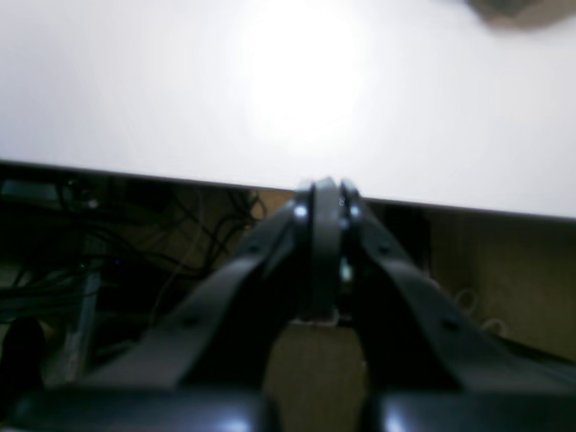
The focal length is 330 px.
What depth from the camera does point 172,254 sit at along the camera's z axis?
933 mm

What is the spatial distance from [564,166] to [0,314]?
35.12 inches

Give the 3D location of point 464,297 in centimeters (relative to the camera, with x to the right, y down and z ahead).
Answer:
(48.1, 22.3, 84.1)

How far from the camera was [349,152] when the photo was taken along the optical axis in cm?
18.2

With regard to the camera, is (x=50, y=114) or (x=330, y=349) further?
(x=330, y=349)

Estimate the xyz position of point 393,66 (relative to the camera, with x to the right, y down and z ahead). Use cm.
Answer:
(6.2, -8.9, 18.8)

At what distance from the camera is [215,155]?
0.19 m

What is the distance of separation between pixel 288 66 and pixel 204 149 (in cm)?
7.0

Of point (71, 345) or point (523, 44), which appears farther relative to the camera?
point (71, 345)

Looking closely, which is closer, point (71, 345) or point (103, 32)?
point (103, 32)

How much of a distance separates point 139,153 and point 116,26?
88 millimetres

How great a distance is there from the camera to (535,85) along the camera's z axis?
0.576ft

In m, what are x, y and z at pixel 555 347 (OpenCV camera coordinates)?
(0.709, 0.349, 0.790)

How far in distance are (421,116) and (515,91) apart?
2.24 inches

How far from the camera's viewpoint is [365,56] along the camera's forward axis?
191 millimetres

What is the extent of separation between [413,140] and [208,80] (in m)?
0.12

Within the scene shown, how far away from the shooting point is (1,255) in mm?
955

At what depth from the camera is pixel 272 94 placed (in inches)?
7.59

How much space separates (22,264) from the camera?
37.06 inches

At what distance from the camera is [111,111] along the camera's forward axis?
0.20 m

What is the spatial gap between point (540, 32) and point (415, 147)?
107mm
